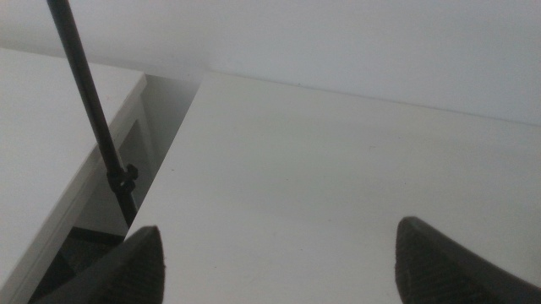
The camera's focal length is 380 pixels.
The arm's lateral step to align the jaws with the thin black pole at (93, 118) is 21.6 centimeters left.
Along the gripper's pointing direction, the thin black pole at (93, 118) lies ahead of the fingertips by 34.8 centimeters.
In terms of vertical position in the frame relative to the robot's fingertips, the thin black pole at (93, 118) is further up.
